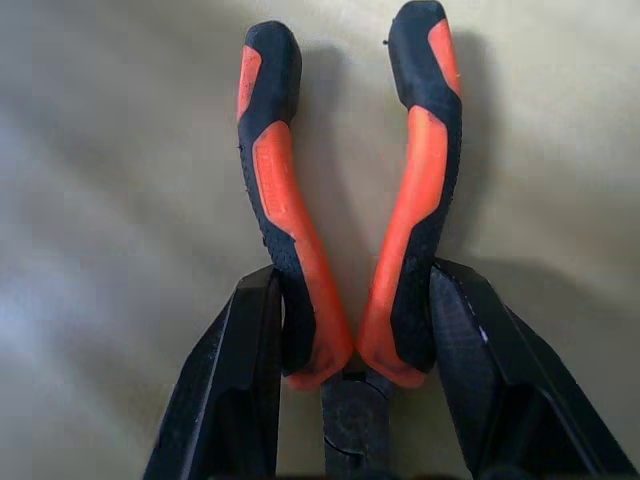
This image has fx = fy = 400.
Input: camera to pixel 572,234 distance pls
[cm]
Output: 10.1 centimetres
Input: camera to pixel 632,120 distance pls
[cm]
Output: 10.6 centimetres
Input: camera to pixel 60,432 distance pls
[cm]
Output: 10.1 centimetres
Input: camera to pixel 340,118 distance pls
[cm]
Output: 11.2 centimetres
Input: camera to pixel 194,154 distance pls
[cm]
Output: 11.4 centimetres
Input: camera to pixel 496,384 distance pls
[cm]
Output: 6.3 centimetres
